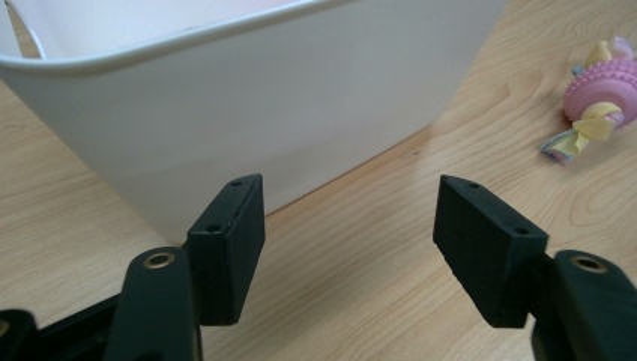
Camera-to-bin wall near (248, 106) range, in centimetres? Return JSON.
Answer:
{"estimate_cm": 12.5}
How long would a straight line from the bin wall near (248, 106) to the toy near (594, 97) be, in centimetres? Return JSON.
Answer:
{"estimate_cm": 28.1}
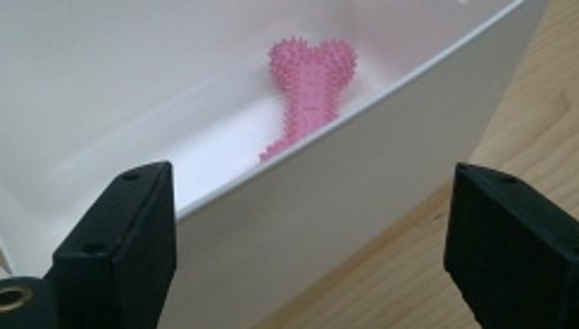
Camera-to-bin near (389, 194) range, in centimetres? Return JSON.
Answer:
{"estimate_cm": 24.6}
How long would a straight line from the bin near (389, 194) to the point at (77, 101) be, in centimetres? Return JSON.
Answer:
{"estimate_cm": 19.0}
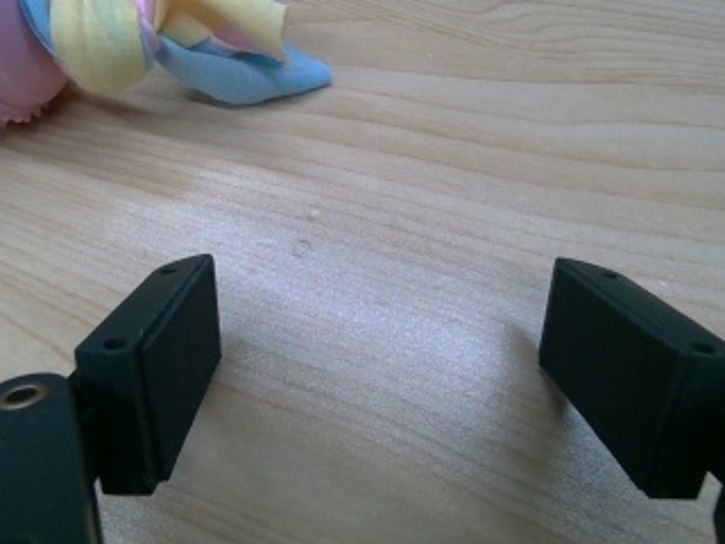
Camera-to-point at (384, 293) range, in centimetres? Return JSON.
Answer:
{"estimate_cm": 10.9}
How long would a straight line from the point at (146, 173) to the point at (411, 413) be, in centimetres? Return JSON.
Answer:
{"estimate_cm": 8.7}
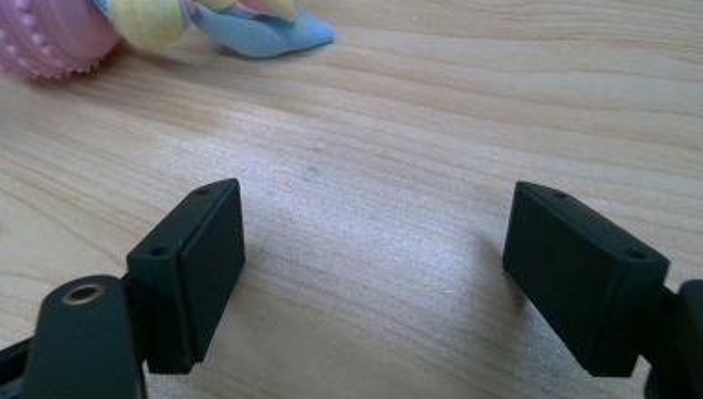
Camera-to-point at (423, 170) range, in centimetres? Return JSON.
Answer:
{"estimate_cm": 11.5}
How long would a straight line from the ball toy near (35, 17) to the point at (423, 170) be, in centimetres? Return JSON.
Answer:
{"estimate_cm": 10.9}
